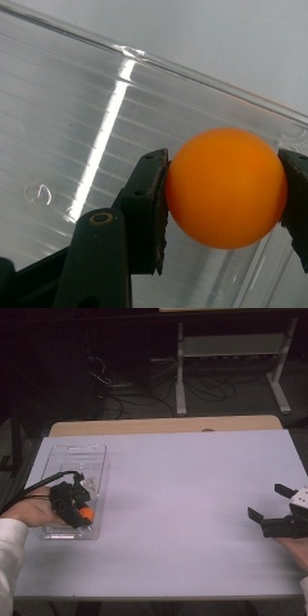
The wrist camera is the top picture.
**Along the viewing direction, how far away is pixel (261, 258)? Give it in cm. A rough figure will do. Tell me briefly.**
In camera coordinates, pixel (261, 258) has a depth of 15 cm.

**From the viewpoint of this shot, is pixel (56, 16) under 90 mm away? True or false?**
false

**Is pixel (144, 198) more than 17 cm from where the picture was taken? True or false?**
false

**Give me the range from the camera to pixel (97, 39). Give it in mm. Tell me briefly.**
Measured from the camera, pixel (97, 39) is 159 mm away.

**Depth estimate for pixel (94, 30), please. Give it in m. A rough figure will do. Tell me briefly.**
Pixel (94, 30) appears at a camera distance of 0.16 m.

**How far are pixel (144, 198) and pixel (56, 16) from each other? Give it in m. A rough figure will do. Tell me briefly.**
The straight-line distance between pixel (144, 198) and pixel (56, 16) is 0.14 m.

